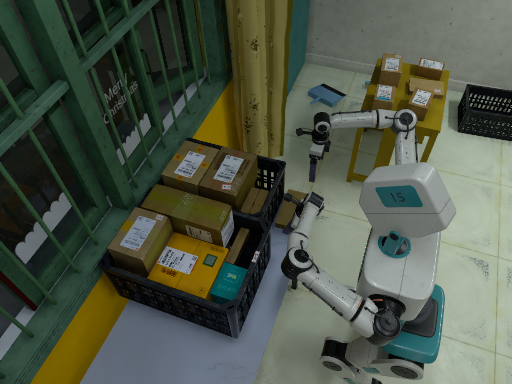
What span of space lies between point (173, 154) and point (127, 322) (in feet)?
2.298

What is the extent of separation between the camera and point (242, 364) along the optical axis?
1484 mm

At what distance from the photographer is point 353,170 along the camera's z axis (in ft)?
9.359

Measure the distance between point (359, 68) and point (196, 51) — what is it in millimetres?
2098

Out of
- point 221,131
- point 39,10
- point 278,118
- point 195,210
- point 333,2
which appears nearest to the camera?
point 39,10

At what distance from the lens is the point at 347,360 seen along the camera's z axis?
5.872ft

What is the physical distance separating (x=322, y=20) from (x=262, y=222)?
252.4 cm

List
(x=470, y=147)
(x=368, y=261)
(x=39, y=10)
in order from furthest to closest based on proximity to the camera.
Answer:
(x=470, y=147) > (x=368, y=261) > (x=39, y=10)

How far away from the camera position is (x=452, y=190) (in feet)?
9.473

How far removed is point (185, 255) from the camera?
1.540 meters

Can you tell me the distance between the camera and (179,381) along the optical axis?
4.772 ft

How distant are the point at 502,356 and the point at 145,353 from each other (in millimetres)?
1819

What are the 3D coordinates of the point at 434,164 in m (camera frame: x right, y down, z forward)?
(1.272, -0.196, 3.039)

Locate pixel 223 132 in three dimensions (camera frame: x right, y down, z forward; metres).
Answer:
(-0.179, -0.328, 2.348)

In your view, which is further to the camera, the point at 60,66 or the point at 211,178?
the point at 211,178

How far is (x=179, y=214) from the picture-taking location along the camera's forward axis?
1.529 metres

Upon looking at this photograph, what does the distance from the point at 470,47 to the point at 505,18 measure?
0.972 ft

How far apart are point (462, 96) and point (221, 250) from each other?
2.652 metres

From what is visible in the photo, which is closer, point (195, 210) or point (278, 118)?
point (195, 210)

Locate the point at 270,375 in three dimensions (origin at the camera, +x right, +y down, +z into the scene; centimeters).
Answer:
(7.4, 93.5, 217.3)

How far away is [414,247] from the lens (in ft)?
4.389

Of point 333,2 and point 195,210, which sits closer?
point 195,210

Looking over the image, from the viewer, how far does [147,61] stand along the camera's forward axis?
1590 mm
